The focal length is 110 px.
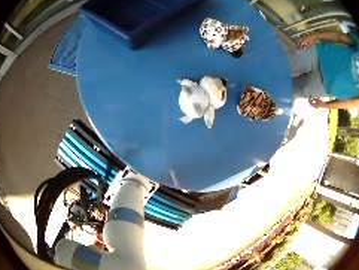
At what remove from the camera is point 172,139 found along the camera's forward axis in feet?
1.038

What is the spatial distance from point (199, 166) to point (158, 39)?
411 millimetres

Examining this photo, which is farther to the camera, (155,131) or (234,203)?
(234,203)

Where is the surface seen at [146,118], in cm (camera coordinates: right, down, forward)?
(-8.7, -4.2, 29.0)

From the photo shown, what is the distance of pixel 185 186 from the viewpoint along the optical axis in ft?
1.167

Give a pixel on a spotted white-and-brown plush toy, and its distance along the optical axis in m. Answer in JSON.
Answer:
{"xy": [224, 34], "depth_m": 0.240}

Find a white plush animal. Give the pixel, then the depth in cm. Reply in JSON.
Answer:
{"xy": [202, 99], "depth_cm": 25.6}

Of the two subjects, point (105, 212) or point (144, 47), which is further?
point (105, 212)

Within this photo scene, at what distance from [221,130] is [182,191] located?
0.274 m

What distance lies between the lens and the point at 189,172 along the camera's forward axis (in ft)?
1.145

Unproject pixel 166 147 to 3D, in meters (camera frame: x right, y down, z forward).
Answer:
(-0.038, 0.034, 0.315)

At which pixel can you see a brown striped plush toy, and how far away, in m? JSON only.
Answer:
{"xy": [257, 103], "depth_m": 0.302}

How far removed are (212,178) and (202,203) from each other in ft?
0.544

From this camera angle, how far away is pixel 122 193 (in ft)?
0.928

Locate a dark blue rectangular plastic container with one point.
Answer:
[146,0]

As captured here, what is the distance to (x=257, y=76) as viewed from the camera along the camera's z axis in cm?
36.8

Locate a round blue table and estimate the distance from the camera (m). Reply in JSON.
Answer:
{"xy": [146, 103], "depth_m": 0.284}

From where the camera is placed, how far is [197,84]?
28.4 cm

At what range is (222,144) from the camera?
1.193 ft

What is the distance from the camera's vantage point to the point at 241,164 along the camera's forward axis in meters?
0.407

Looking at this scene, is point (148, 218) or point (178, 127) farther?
point (148, 218)

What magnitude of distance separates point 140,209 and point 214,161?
0.268 m
